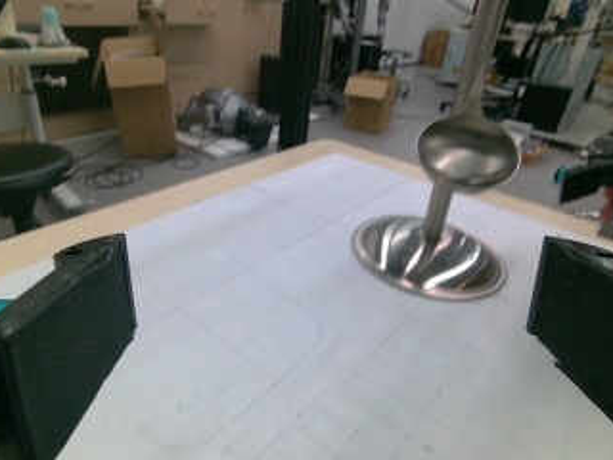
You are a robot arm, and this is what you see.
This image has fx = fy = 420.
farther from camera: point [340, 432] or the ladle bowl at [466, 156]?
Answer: The ladle bowl at [466, 156]
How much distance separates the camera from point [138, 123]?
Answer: Around 2.11 metres
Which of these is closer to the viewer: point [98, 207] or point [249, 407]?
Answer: Point [249, 407]
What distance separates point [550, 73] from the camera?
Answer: Around 3.30 metres
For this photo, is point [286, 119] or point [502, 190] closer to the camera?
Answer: Point [286, 119]
